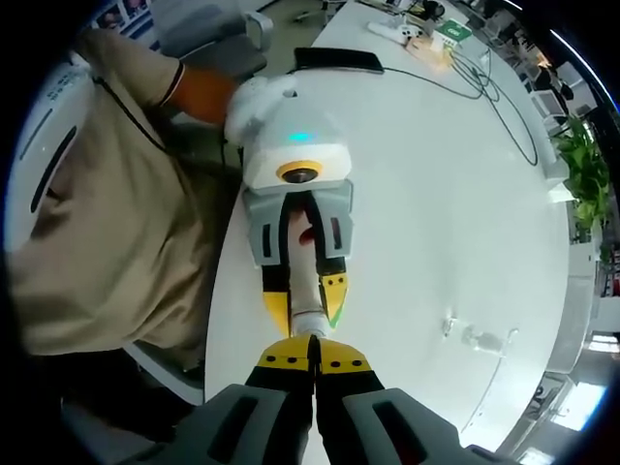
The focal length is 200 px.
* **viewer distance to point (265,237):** 16.0 centimeters.
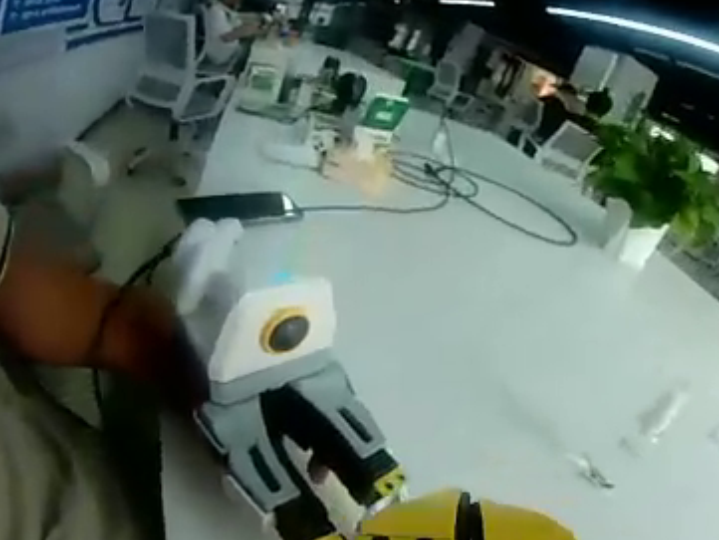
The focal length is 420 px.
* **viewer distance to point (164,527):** 20.0 centimeters.
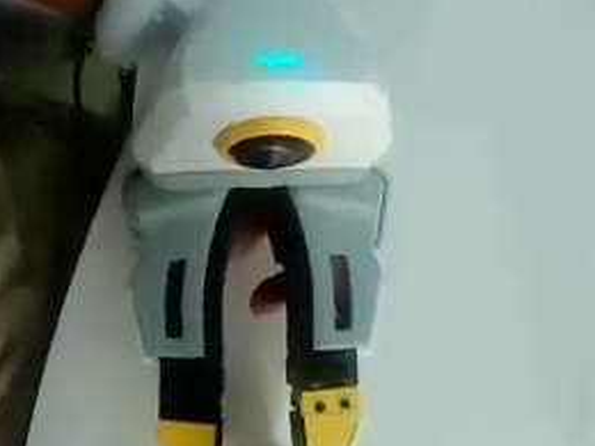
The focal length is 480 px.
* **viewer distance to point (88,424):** 20.4 centimeters.
